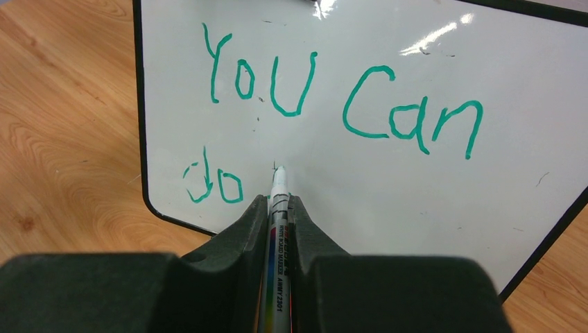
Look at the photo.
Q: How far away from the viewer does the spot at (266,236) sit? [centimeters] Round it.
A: Maybe 12 centimeters.
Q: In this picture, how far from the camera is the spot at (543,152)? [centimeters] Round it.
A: 18 centimeters or so.
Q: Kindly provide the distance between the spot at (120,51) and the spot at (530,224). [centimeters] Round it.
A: It comes to 49 centimeters.
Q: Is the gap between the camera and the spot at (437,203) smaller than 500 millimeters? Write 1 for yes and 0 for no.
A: 1
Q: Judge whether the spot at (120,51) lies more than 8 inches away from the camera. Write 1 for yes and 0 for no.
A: 1
